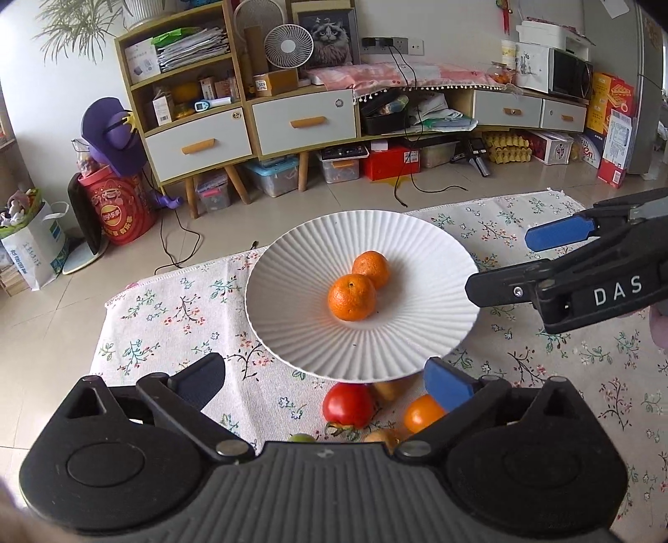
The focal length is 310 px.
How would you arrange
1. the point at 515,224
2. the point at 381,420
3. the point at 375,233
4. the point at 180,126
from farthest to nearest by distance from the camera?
the point at 180,126
the point at 515,224
the point at 375,233
the point at 381,420

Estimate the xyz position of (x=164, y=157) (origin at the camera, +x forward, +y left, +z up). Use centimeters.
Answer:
(92.7, 56.7, 45.3)

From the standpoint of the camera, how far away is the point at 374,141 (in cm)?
113.4

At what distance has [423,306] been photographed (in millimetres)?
271

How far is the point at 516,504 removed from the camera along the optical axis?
35 millimetres

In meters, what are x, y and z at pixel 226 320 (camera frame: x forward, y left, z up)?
(0.304, 0.100, -0.035)

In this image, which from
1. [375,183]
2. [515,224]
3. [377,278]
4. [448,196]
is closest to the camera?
[377,278]

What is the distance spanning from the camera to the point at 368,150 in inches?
45.58

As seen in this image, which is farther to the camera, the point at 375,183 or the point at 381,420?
the point at 375,183

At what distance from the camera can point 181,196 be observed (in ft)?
3.631

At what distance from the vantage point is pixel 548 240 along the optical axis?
0.157 metres

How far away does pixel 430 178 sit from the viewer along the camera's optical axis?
118.5 centimetres

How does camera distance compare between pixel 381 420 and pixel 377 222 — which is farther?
pixel 377 222

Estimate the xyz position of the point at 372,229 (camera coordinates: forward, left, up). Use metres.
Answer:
(0.335, -0.052, 0.062)

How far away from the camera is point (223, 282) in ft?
1.133

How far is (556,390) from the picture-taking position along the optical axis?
0.234ft

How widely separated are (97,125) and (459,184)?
1433mm

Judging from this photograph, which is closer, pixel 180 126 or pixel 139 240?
pixel 180 126

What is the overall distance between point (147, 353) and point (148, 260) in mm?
862

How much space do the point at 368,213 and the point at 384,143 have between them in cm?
94.8

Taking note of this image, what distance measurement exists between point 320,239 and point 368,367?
164mm

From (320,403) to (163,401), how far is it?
0.176 m

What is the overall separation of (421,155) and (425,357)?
3.965 ft
